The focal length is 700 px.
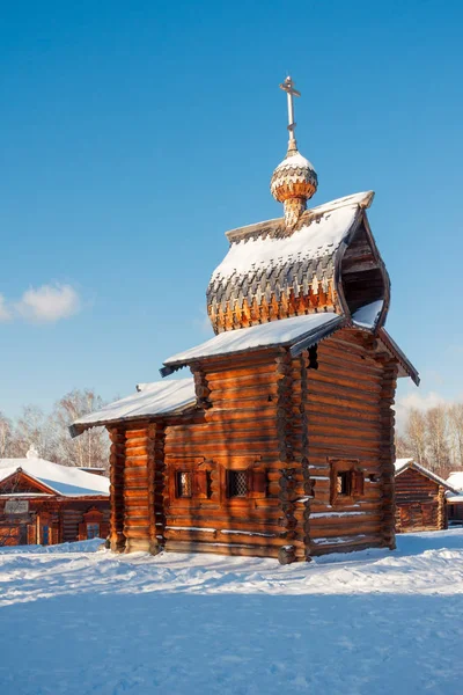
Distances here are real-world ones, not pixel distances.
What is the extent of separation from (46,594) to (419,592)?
19.5 feet

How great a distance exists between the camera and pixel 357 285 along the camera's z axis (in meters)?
19.9

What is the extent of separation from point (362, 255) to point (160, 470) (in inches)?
310

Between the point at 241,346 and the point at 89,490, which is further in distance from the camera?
the point at 89,490

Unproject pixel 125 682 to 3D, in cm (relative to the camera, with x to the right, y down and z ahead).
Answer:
(-94, 297, 622)

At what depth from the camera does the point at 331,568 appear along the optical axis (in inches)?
557

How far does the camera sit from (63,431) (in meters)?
60.3

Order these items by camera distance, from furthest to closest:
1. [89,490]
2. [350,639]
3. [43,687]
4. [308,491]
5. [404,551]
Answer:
[89,490] → [404,551] → [308,491] → [350,639] → [43,687]

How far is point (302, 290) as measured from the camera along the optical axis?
1772 cm

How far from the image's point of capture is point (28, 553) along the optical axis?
67.6ft

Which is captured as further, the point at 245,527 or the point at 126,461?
the point at 126,461

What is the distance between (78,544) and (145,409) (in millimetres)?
6558

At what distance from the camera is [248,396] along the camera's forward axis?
645 inches

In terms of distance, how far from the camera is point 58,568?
48.7 feet

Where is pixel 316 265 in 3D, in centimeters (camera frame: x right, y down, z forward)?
(214, -205, 1766)

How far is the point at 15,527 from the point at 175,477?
16379 millimetres

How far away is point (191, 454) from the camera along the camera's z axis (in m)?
17.3

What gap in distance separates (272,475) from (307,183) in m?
8.95

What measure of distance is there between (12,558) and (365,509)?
875 centimetres

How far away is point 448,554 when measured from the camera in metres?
15.9

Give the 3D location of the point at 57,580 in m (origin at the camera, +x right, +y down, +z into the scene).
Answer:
(-3.19, 4.27, 12.86)

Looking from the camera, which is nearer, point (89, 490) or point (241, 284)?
point (241, 284)

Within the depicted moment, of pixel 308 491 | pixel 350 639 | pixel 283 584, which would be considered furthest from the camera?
pixel 308 491
